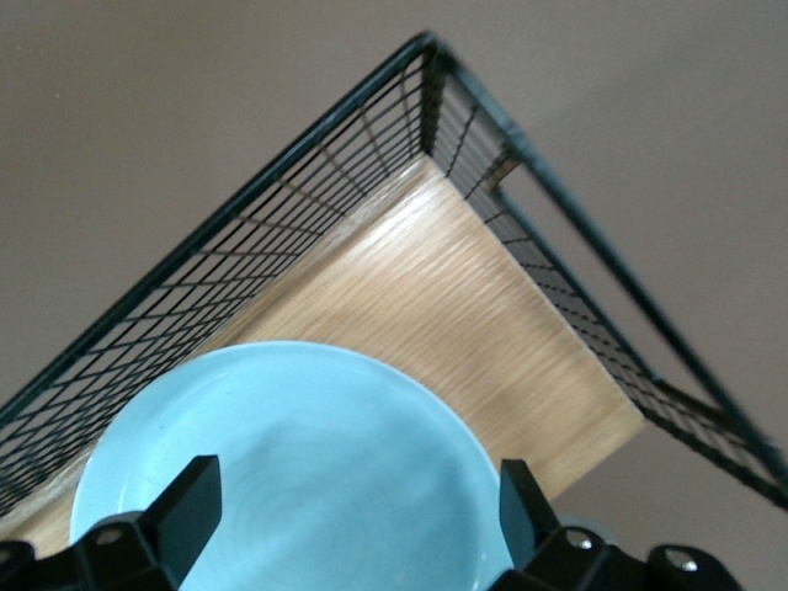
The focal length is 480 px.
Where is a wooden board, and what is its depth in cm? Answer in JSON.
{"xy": [411, 286], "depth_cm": 20.6}
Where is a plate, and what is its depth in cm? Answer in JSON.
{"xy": [360, 485], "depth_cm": 20.5}
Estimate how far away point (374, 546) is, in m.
0.206
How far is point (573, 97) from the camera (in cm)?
34.8
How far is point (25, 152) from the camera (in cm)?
36.3
